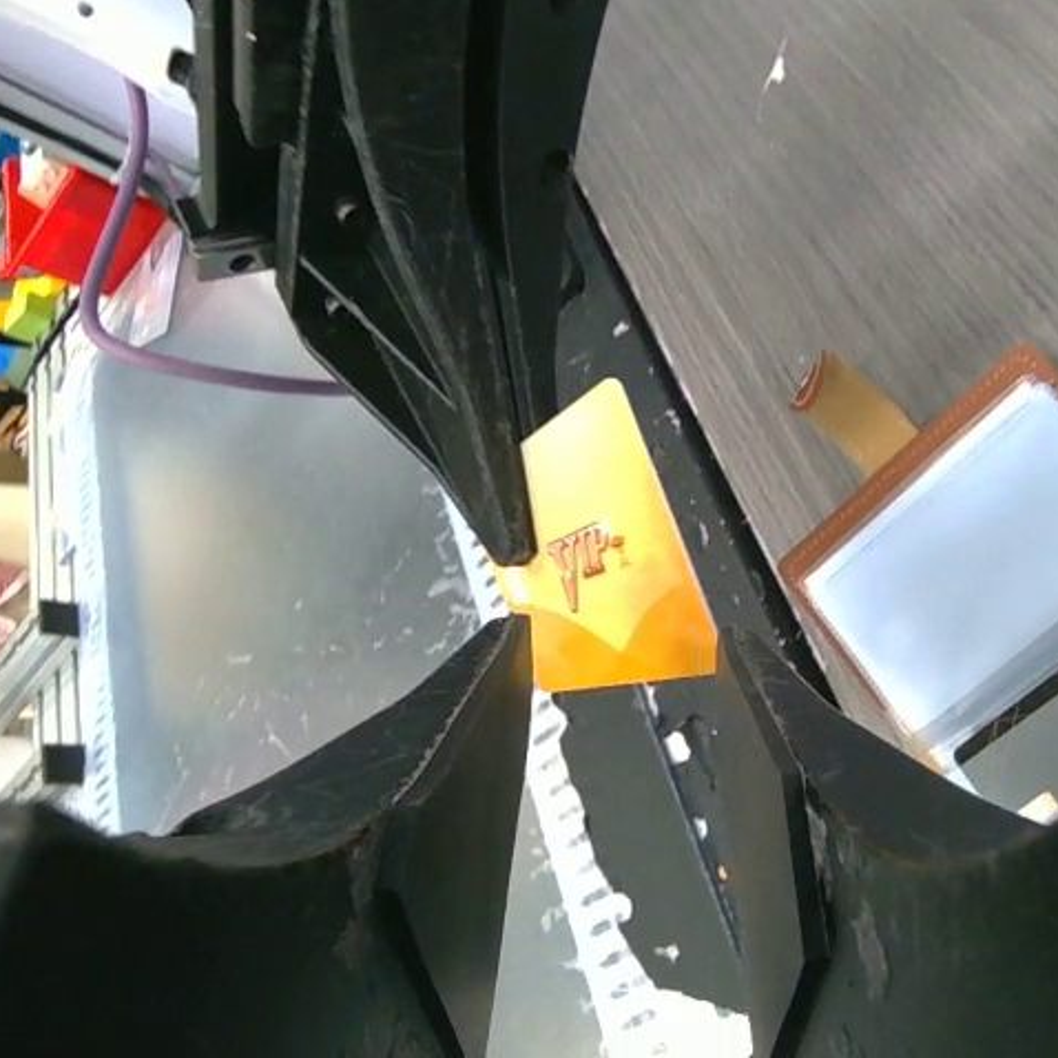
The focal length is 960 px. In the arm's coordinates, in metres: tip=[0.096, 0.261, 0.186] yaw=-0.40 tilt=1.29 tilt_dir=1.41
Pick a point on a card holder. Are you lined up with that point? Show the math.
Card holder: pixel (1017, 532)
Going straight down, the gripper lands at: (982, 734)
Error right in the image ≈ 0.018 m
Error up in the image ≈ 0.054 m
Image right, in the arm's axes = (cos(yaw), sin(yaw)) = (cos(-0.40), sin(-0.40)) = (0.921, -0.389)
Image up, in the arm's axes = (-sin(yaw), cos(yaw)) = (0.389, 0.921)
Move = error right · image right + error up · image up = 0.018 · (0.921, -0.389) + 0.054 · (0.389, 0.921) = (0.038, 0.043) m
Goal = tip + move = (0.096, 0.261) + (0.038, 0.043) = (0.134, 0.304) m
Length of the move = √(0.038² + 0.043²) = 0.057 m
Lined up (within 0.02 m)? 0.057 ≥ 0.02, so no
